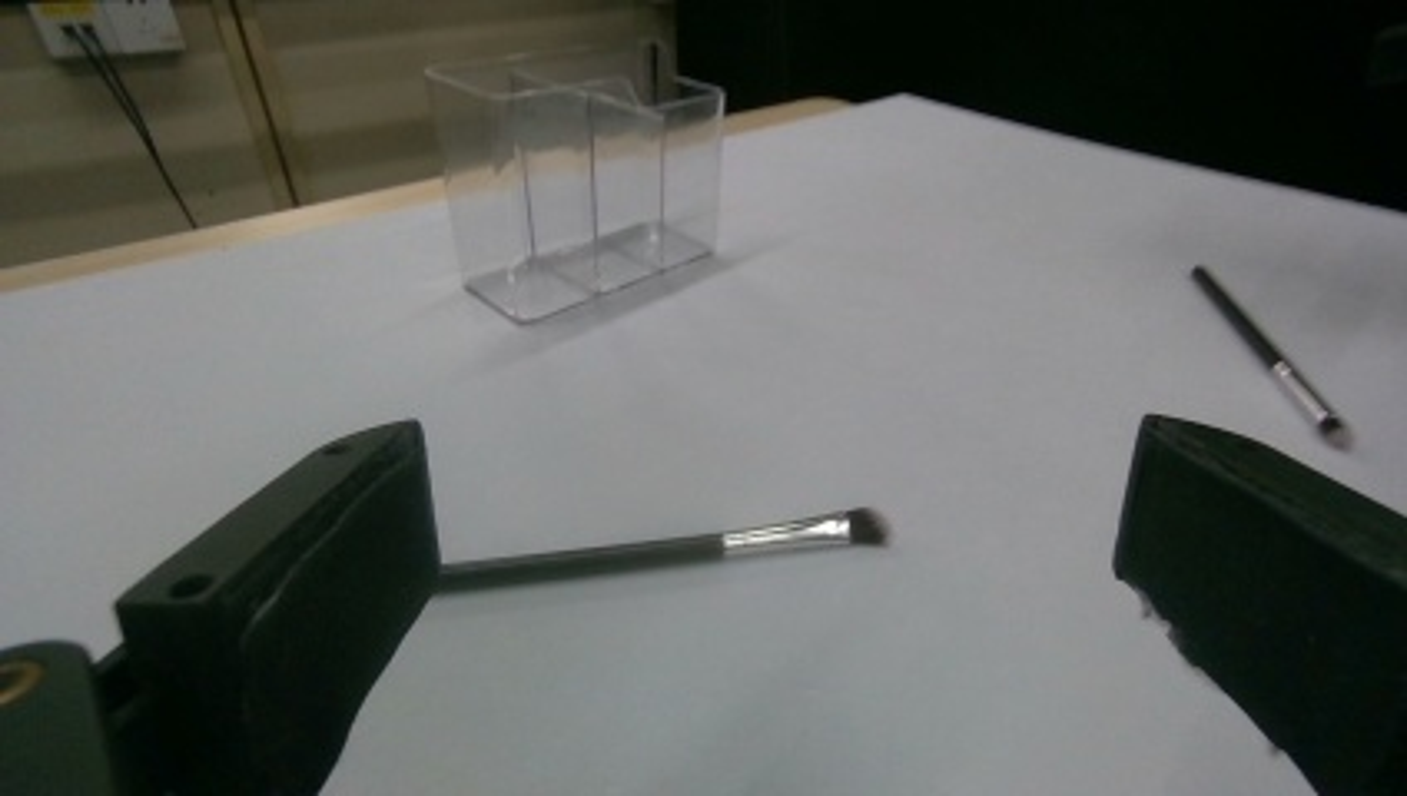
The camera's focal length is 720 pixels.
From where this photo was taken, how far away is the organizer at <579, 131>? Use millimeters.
297 mm
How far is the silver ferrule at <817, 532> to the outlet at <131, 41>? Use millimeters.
1377 mm
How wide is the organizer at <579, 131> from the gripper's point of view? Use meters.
0.129 m
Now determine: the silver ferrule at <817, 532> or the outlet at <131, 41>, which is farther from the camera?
the outlet
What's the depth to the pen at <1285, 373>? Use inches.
12.2 in
